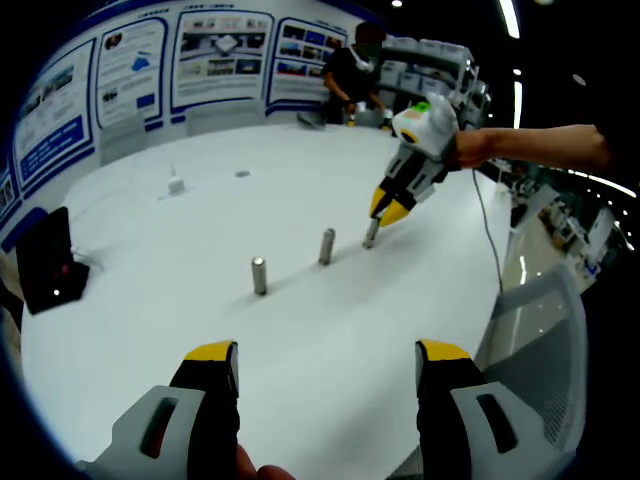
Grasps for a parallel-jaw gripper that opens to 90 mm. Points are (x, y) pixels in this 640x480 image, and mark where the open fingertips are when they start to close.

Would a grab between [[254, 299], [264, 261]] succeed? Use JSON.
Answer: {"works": true}

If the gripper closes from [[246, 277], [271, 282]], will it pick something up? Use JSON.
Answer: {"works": true}

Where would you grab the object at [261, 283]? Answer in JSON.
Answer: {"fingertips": [[243, 275], [276, 283]]}

